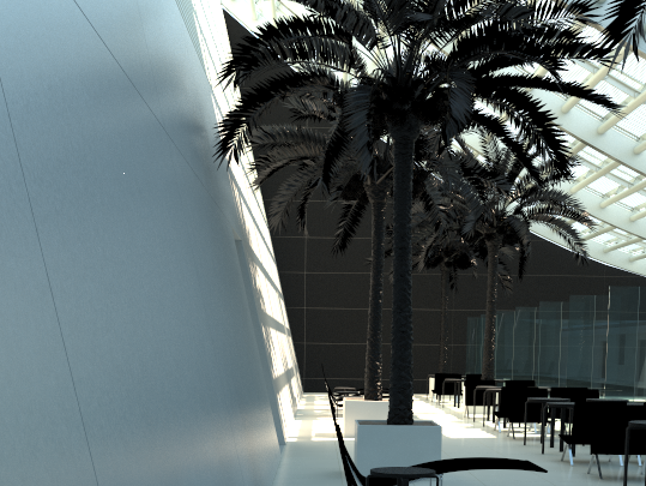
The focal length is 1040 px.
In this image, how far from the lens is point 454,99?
1149 centimetres

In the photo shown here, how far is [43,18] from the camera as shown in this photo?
460 cm

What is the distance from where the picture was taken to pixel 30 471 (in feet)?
8.99

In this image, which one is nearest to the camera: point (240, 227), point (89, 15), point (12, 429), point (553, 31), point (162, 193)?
point (12, 429)

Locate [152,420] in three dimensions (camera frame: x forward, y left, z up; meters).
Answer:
(4.81, 0.79, -0.81)

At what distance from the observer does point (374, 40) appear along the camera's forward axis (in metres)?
13.5

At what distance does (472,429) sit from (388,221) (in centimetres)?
1787

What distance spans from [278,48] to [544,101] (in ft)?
47.8

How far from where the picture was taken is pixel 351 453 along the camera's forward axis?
50.3 feet

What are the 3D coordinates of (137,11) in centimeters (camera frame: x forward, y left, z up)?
(858, 142, 170)

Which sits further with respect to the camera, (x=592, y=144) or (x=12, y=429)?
(x=592, y=144)

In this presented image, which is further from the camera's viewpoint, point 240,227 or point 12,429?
point 240,227

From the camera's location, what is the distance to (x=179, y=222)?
26.4 feet

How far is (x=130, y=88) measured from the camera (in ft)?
22.9

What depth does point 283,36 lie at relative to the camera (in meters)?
14.3

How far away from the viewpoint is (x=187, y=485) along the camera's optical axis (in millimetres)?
5376

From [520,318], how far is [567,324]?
11.4 ft

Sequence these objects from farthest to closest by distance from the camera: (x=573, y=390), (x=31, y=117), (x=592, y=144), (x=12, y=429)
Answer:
(x=592, y=144) → (x=573, y=390) → (x=31, y=117) → (x=12, y=429)

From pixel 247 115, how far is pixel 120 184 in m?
7.15

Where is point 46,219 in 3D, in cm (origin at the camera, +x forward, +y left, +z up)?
(370, 95, 8)

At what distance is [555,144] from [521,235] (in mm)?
12280

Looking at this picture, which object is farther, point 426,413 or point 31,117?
point 426,413

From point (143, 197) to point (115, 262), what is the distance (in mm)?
1527
